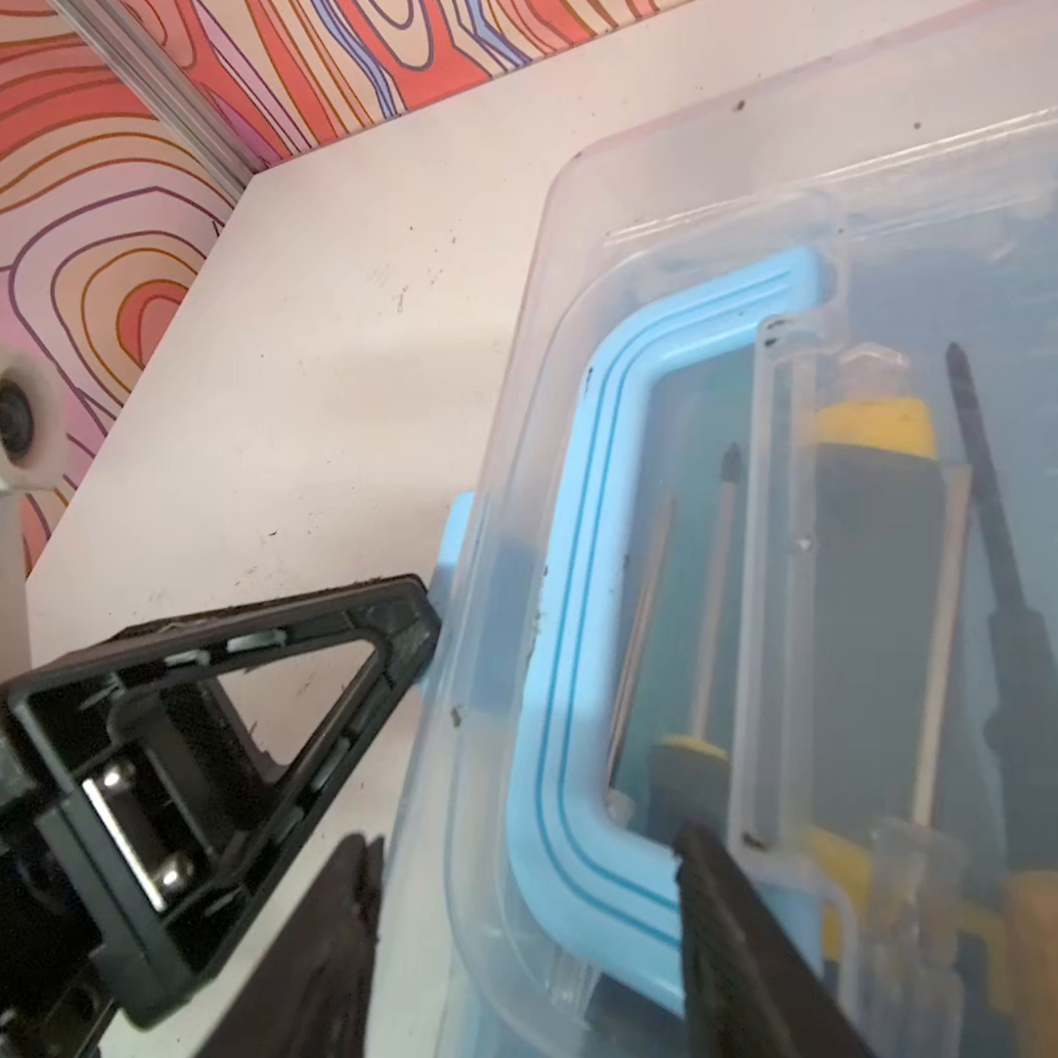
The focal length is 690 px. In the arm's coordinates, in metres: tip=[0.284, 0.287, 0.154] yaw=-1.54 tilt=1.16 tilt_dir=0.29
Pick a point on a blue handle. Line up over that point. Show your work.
Blue handle: at (559, 557)
Where the gripper would land: (596, 891)
Error right in the image ≈ 0.000 m
Error up in the image ≈ 0.057 m
Image right, in the arm's axes = (cos(yaw), sin(yaw)) = (cos(-1.54), sin(-1.54)) = (0.031, -1.000)
Image up, in the arm's axes = (-sin(yaw), cos(yaw)) = (1.000, 0.031)
Move = error right × image right + error up × image up = 0.000 × (0.031, -1.000) + 0.057 × (1.000, 0.031) = (0.057, 0.002) m
Target = tip + move = (0.284, 0.287) + (0.057, 0.002) = (0.341, 0.289) m
Length of the move = √(0.057² + 0.002²) = 0.057 m
Lined up before moving (within 0.02 m)? 0.057 ≥ 0.02, so no
